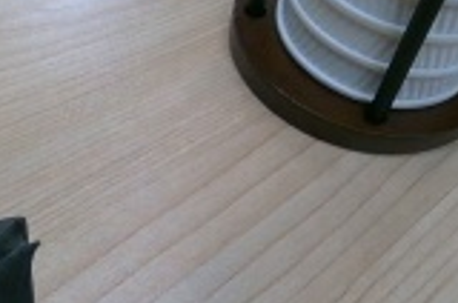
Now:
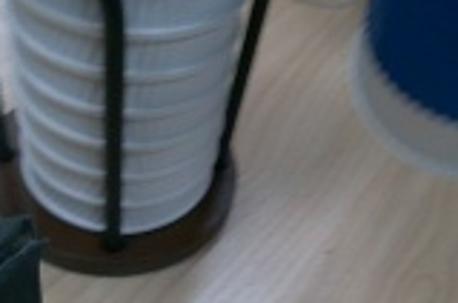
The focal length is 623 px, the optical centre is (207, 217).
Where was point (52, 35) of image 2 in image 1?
out of view
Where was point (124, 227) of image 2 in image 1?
[392, 97]
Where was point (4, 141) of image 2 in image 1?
out of view
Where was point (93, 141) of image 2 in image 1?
out of view
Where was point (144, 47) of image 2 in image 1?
out of view
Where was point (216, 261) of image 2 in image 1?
out of view
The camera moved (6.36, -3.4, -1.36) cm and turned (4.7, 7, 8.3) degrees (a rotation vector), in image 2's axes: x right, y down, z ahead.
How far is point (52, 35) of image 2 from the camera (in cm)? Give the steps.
Same point in image 1: out of view, so can't triangulate
Depth ≈ 18.1 cm
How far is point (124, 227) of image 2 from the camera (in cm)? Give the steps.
Same point in image 1: (392, 97)
Lens distortion: small
Without the rotation = (392, 97) rotated by (-4.7, -7, -8.3) degrees = (295, 133)
Parallax in x = 295 - 124 = 171 px
Pixels from centre = 295 - 207 = 88 px
Depth = (focal length × move right - pixels from centre × move ahead) / parallax = (623 × 6.36 - 88 × (-1.36)) / 171 = (3962.28 - (-119.68)) / 171 = 4081.96 / 171 = 23.9 cm
